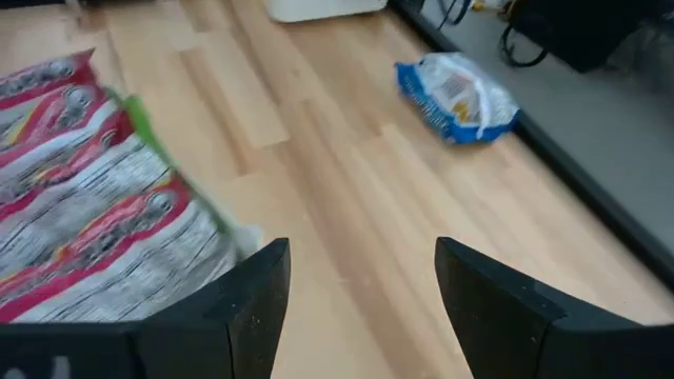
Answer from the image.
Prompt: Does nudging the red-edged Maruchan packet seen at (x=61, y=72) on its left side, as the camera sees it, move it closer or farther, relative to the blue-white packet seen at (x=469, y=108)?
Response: Closer.

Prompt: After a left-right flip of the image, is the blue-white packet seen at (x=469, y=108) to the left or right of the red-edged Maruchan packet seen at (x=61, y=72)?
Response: Left.

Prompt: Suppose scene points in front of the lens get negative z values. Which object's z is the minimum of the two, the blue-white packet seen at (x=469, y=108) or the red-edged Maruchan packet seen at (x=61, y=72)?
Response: The blue-white packet.

